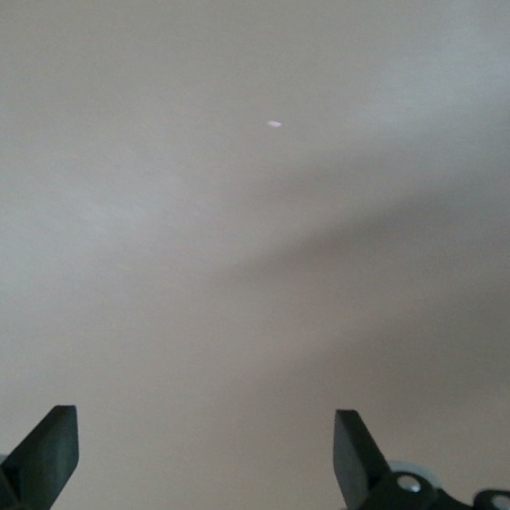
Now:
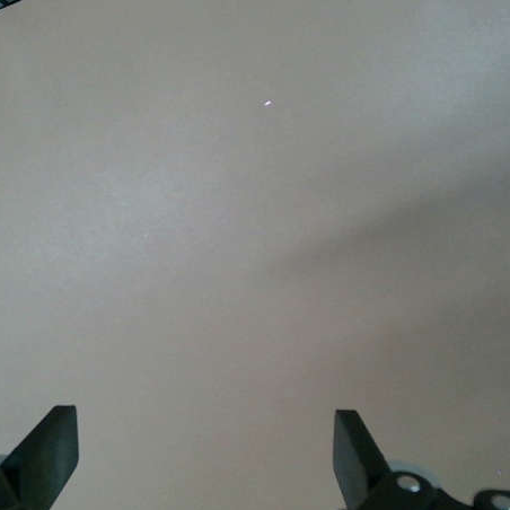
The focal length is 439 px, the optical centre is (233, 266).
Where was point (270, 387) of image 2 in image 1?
[257, 441]
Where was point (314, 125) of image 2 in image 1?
[323, 153]
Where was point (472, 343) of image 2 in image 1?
[478, 399]
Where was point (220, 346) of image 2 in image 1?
[203, 394]
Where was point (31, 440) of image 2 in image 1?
on the gripper
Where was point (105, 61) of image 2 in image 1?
[86, 62]
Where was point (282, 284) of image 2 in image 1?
[277, 328]
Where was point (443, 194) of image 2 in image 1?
[459, 238]
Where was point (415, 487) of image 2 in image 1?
on the gripper
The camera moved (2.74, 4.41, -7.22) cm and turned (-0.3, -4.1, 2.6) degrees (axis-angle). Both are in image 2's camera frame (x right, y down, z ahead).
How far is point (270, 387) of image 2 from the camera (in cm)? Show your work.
Match in image 1: (257, 441)
Lens distortion: small
With the camera's turn undone = (257, 441) rotated by (0.3, 4.1, -2.6) degrees = (297, 438)
Parallax in y = 438 - 387 = 51 px
Pixels from centre = 438 - 266 = 172 px
Depth = (focal length * move down - pixels from centre * move ahead) / parallax = (439 * 4.41 - 172 * (-7.22)) / 51 = (1935.99 - (-1241.84)) / 51 = 3177.83 / 51 = 62.3 cm
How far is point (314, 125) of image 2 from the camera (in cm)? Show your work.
Match in image 1: (323, 153)
Lens distortion: small
With the camera's turn undone = (323, 153) rotated by (0.3, 4.1, -2.6) degrees = (351, 144)
Parallax in x = 351 - 314 = 37 px
Pixels from centre = 351 - 233 = 118 px
Depth = (focal length * move right - pixels from centre * move ahead) / parallax = (439 * 2.74 - 118 * (-7.22)) / 37 = (1202.86 - (-851.96)) / 37 = 2054.82 / 37 = 55.5 cm
